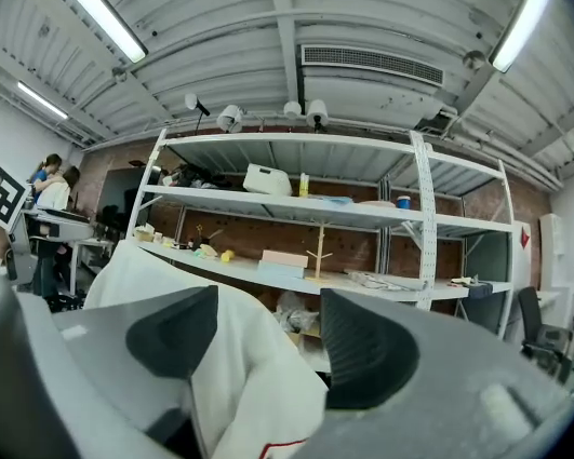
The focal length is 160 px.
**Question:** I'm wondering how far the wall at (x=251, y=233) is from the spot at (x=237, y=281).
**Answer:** roughly 0.46 m

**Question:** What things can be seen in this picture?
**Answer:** Metal shelves holding assorted items, a white cloth, gripper fingers, ceiling lights, an air vent, an office chair and people at the left.

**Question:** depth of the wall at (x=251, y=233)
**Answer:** roughly 1.48 m

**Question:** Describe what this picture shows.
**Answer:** A wide-angle view from a gripper shows a white cloth in front of tall white metal shelves in a cluttered workroom, with people at the left side.

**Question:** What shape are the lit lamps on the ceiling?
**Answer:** Long, narrow strips

